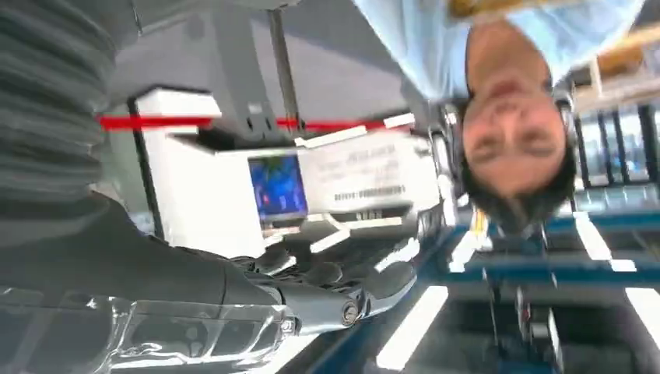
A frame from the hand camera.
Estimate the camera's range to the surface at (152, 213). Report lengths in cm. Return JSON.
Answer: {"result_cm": 322.2}
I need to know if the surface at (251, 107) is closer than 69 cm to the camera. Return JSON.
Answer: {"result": false}
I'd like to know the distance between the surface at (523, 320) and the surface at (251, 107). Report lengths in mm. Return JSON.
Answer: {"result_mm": 1725}
